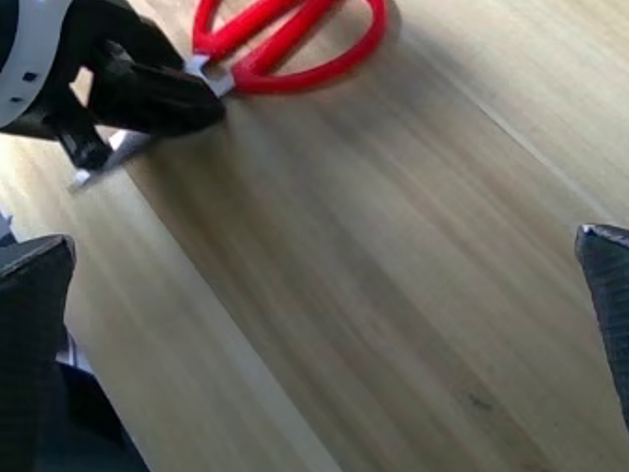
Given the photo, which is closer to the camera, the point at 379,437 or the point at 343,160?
the point at 379,437

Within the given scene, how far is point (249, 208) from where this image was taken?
1.038 feet

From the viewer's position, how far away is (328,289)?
298mm

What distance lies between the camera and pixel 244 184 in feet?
1.055

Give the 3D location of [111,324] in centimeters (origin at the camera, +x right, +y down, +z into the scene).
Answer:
(-8.4, 3.7, 30.0)

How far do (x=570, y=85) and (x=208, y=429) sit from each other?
0.213 meters

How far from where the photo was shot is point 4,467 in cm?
7.6

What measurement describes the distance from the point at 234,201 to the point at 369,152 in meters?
0.062

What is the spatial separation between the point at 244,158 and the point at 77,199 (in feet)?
0.255

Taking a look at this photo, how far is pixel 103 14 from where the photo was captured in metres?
0.265

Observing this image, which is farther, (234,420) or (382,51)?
(382,51)

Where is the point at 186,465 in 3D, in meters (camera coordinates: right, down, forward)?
(-0.048, 0.085, 0.275)

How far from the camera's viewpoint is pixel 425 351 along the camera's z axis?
0.284 meters

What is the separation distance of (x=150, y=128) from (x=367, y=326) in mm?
120

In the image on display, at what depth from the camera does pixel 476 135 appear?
322 millimetres

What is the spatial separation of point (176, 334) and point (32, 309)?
0.215 m

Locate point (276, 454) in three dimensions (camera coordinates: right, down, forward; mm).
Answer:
(-15, 80, 274)

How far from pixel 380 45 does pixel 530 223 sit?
11.2 centimetres

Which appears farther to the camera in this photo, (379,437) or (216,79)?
(216,79)

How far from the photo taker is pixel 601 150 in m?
0.315

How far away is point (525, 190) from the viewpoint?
30.9cm
